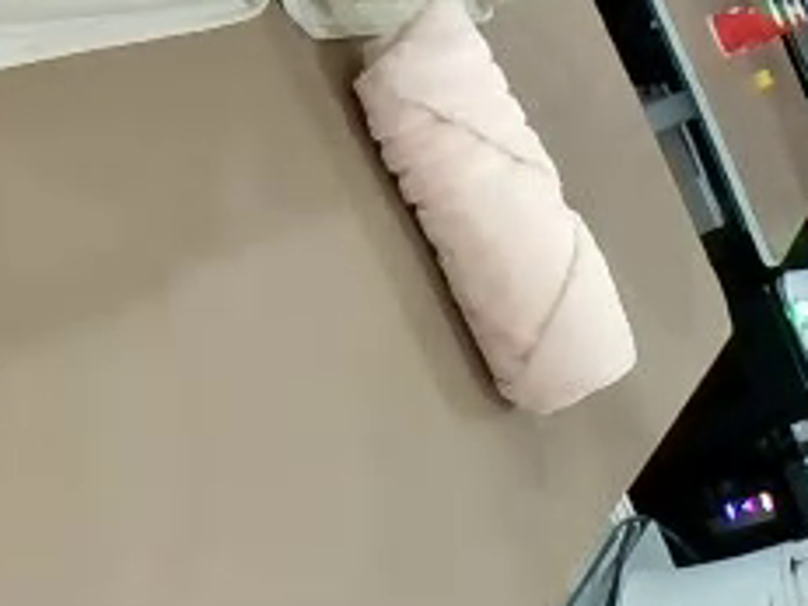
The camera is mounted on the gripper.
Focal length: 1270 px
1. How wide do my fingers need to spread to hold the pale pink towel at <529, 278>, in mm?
roughly 72mm
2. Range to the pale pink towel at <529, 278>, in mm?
roughly 629mm
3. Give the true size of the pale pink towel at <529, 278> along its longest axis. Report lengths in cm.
roughly 20.7cm
